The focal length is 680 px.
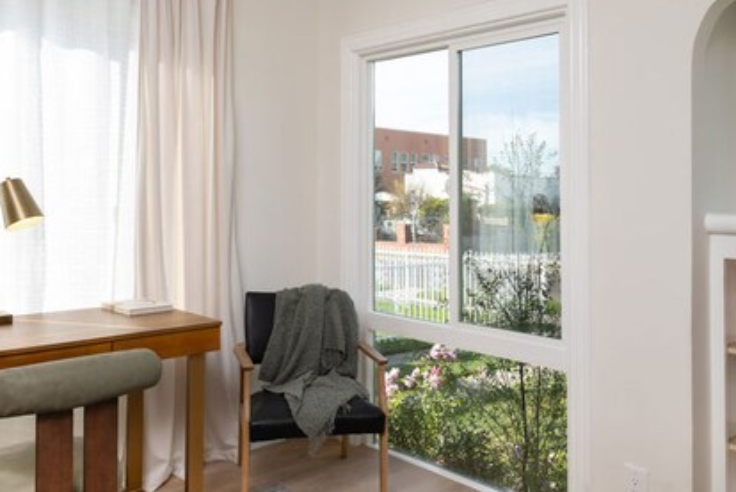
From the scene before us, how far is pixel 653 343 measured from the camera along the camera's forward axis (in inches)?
97.7

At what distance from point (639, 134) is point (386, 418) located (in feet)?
4.99

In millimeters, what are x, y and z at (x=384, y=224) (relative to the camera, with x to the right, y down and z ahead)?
(91, -118, 3666)

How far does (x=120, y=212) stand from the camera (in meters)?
3.02

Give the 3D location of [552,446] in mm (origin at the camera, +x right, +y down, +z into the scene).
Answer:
(804, 875, 2998)

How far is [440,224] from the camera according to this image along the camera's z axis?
11.1 ft

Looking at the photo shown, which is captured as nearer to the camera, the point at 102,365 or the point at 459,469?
the point at 102,365

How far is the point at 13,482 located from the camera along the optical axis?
6.42 feet

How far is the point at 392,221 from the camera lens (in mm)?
3628

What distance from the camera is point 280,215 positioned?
3697 millimetres

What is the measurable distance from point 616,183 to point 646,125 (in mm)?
242

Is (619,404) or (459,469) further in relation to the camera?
(459,469)

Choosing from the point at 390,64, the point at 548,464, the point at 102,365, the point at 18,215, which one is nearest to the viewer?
the point at 102,365

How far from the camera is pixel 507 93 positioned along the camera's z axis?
305 cm

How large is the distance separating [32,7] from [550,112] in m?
2.19

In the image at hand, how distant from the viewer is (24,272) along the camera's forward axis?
9.01 feet

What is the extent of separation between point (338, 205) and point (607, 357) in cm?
171

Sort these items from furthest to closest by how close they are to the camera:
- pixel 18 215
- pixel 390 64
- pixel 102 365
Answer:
pixel 390 64, pixel 18 215, pixel 102 365

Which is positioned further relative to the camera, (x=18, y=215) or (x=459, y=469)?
(x=459, y=469)

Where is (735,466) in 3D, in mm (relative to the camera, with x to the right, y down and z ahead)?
(1356, 812, 2538)

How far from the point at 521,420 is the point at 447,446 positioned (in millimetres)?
468

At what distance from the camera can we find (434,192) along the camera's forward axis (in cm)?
341

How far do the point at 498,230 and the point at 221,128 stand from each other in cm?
143
